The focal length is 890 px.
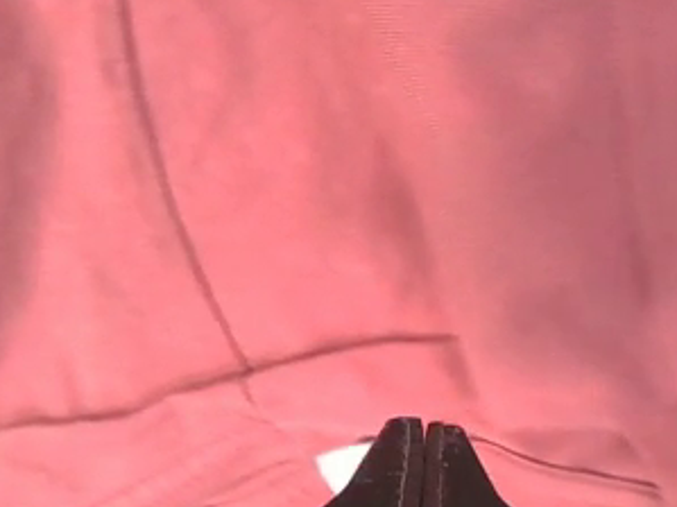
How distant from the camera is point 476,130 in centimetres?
20.2

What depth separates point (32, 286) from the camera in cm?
23.6

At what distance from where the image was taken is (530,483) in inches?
8.97

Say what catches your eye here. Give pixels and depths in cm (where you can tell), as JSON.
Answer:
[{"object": "white label", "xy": [343, 462]}, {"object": "cloth", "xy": [460, 89], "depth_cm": 19.9}]

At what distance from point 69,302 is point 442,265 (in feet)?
0.317

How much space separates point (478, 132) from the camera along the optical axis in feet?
0.663

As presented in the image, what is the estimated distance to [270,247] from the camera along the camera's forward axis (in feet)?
0.726

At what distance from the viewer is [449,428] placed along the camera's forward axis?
0.445 ft

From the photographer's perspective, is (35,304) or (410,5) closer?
(410,5)

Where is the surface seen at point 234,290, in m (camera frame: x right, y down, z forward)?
(-0.025, 0.010, 0.227)

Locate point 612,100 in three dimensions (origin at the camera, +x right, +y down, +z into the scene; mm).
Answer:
(61, -34, 194)

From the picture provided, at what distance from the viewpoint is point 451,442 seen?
127 millimetres

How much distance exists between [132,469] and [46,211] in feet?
0.245

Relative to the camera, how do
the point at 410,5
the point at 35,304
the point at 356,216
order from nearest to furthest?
the point at 410,5 < the point at 356,216 < the point at 35,304

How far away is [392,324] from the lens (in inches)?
8.75

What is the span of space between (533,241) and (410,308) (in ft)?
0.114

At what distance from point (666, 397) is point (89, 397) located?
6.01 inches
